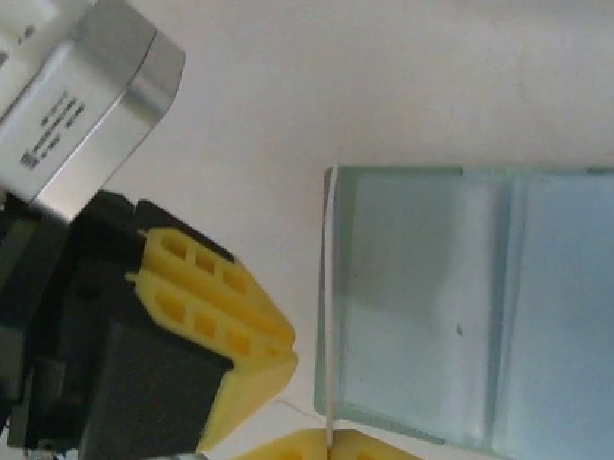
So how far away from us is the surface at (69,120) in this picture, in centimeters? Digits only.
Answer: 12.4
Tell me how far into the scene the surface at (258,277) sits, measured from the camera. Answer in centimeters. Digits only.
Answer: 29.7
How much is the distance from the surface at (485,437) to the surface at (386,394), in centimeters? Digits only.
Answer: 4.6
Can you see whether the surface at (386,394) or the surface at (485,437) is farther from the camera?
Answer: surface at (386,394)
